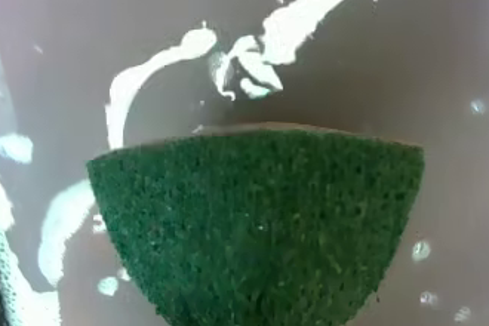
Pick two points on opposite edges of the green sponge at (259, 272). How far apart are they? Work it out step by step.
Actual size ≈ 5.0 cm
Endpoints: (168, 322), (418, 186)
Size in pixels = √((418 − 168)² + (322 − 186)²) = 285 px
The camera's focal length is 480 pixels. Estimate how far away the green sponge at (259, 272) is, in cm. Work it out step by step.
Depth = focal length × actual size ÷ size in pixels = 480 × 5.0 ÷ 285 = 8.4 cm
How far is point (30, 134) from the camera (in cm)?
14.7
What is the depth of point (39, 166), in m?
0.149
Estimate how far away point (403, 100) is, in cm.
13.9
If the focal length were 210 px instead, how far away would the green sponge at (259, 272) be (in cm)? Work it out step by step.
Depth = focal length × actual size ÷ size in pixels = 210 × 5.0 ÷ 285 = 3.7 cm
